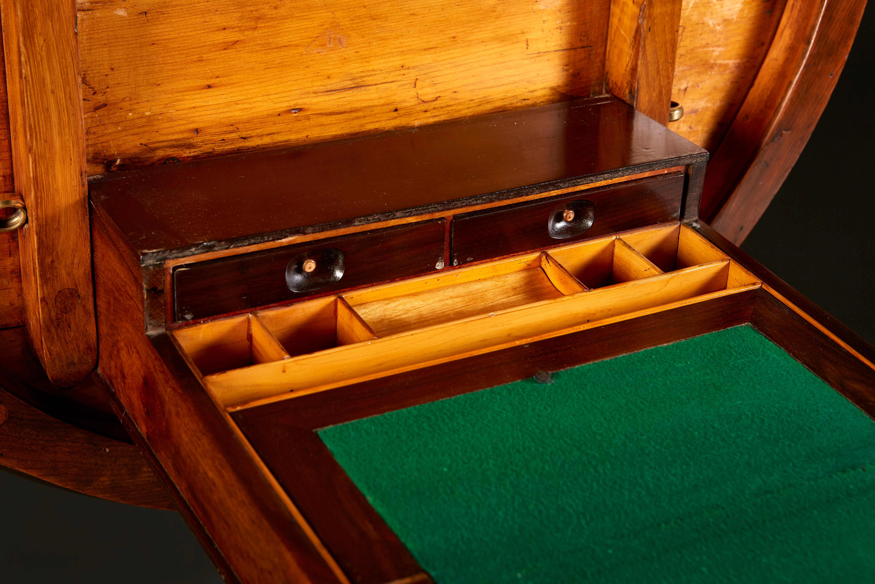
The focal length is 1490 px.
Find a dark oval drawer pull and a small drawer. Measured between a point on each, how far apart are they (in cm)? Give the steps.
Dark oval drawer pull: pixel (314, 270), depth ≈ 104.2 cm
Small drawer: pixel (307, 269), depth ≈ 103.6 cm
Gap in the image plane ≈ 0.4 cm
Depth gap = 104.2 − 103.6 = 0.6 cm
Distance = √(gap in the image plane² + depth gap²) = √(0.4² + 0.6²) = 0.7 cm
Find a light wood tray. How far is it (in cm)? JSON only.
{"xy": [457, 315], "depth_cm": 110.9}
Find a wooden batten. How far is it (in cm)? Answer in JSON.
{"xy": [462, 334], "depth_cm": 100.4}
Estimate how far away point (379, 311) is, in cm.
107.8
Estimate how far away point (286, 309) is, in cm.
103.6
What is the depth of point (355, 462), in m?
0.91
